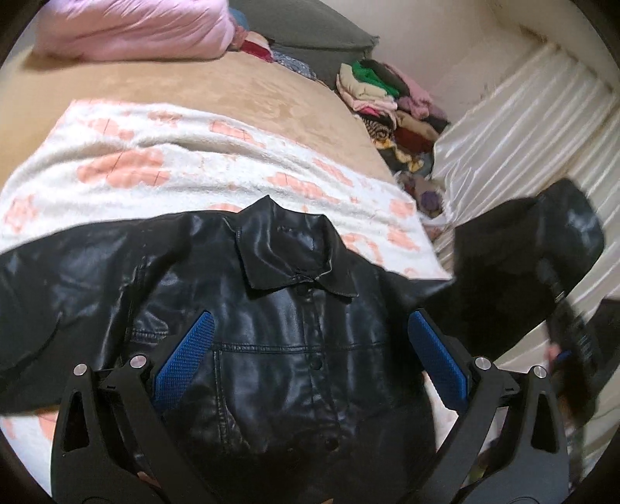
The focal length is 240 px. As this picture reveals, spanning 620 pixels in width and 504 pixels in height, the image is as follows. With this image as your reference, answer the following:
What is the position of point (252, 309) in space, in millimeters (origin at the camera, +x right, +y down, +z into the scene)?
(-66, 71, 262)

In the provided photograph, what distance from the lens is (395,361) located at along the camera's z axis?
1.090 feet

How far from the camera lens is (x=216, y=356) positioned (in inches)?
8.16

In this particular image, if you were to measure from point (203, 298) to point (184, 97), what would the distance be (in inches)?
19.69

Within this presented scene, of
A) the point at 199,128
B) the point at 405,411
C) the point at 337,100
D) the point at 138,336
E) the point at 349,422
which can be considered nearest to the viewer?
the point at 138,336

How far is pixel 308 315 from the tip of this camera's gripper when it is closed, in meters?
0.18

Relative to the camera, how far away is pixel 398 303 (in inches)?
14.59

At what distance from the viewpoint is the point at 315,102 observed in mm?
987

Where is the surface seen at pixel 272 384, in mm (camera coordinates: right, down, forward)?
(-40, 146, 222)

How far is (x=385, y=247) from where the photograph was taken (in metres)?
0.54

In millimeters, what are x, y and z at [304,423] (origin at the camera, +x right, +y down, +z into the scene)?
(-6, 190, 207)

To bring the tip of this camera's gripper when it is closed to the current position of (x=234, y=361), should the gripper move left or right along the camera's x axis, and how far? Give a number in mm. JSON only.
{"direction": "left", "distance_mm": 77}

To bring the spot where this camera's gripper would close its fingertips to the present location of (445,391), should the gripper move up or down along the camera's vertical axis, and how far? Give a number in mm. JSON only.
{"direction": "down", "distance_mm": 19}

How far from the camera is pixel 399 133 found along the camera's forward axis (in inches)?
57.89

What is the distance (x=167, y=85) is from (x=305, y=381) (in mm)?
697

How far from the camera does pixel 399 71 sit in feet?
4.48

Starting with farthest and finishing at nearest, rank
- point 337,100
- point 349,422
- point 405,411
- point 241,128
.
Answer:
1. point 337,100
2. point 241,128
3. point 405,411
4. point 349,422

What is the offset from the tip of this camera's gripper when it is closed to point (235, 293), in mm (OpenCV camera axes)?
(-85, 17, 129)

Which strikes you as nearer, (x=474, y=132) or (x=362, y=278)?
(x=362, y=278)

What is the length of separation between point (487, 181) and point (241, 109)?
1.70 m

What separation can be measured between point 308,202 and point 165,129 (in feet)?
0.98

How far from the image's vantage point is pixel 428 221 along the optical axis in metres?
1.47

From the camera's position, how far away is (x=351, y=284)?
1.208ft

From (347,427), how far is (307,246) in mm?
271

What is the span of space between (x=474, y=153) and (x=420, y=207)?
70.8cm

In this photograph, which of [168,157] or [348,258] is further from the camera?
[348,258]

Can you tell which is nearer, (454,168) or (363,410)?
(363,410)
